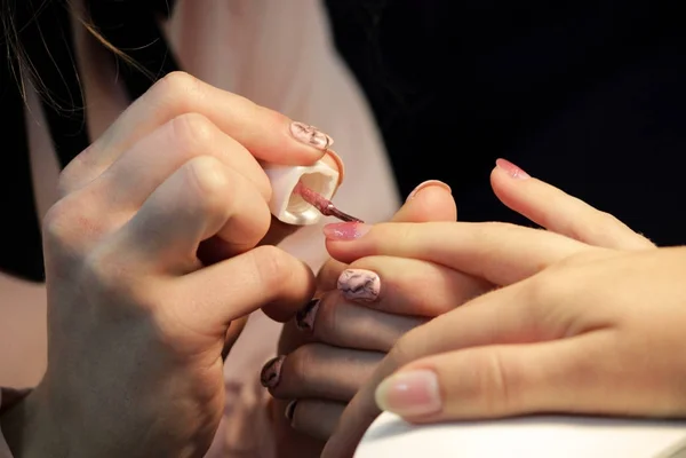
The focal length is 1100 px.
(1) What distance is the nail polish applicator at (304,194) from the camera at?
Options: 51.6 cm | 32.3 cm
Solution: 32.3 cm
